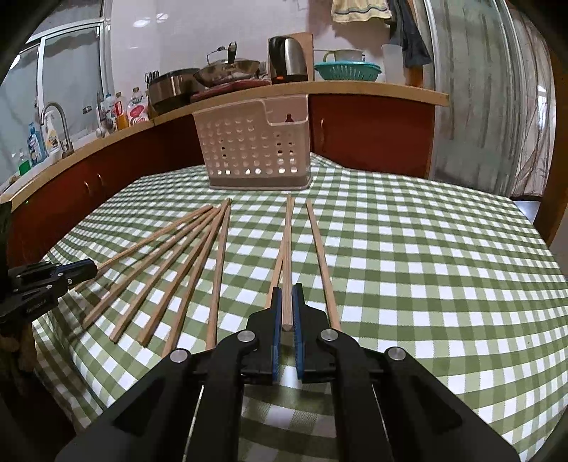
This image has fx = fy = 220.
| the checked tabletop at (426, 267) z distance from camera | 17.8 cm |
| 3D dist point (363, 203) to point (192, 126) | 77.4 cm |
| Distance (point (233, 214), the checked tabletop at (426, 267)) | 24.5 cm |
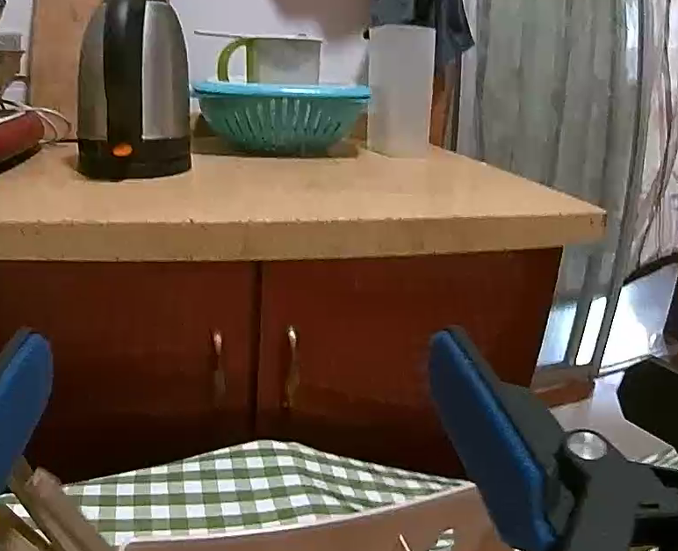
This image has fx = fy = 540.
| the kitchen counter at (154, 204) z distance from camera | 50.4 cm |
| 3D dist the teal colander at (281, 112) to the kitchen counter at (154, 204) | 30.9 cm |
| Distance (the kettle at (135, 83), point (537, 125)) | 129.2 cm |
